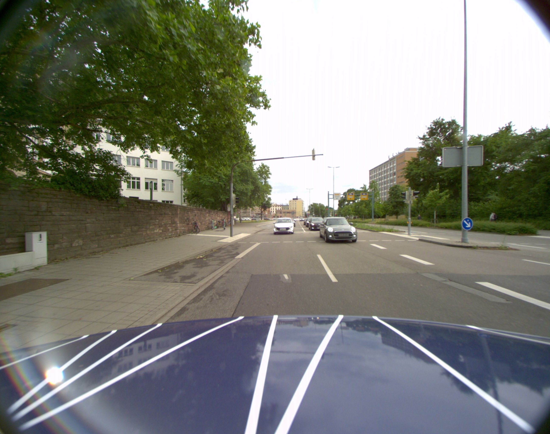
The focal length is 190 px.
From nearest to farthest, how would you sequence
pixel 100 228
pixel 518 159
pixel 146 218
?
1. pixel 100 228
2. pixel 146 218
3. pixel 518 159

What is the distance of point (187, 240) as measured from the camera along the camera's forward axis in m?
12.9

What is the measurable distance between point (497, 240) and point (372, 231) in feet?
25.2

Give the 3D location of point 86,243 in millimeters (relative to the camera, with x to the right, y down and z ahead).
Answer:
(-6924, 897, 7033)

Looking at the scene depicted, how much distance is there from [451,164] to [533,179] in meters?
20.7

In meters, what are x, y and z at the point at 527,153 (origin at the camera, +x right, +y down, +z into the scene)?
(23.84, -6.25, 18.30)

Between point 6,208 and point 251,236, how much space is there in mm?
12658

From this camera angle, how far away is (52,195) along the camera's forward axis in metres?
5.97

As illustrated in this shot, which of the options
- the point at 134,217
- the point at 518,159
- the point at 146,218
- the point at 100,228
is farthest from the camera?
the point at 518,159

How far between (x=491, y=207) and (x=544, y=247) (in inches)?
785

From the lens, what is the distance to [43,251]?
5.49 metres

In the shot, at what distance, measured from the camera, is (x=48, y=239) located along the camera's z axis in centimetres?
589

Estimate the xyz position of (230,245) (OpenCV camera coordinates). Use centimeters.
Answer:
(-273, 161, 1158)

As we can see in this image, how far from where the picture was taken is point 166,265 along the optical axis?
6.54 metres

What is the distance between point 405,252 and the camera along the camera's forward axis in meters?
8.31

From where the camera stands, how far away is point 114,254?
7855 mm

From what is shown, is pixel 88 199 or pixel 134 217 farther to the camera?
pixel 134 217

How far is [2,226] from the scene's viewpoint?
16.0ft

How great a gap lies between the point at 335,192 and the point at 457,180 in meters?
21.5

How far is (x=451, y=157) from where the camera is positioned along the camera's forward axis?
944 centimetres

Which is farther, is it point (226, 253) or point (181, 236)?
point (181, 236)

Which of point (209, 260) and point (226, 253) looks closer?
point (209, 260)

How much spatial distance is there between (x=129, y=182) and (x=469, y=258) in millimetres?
16501
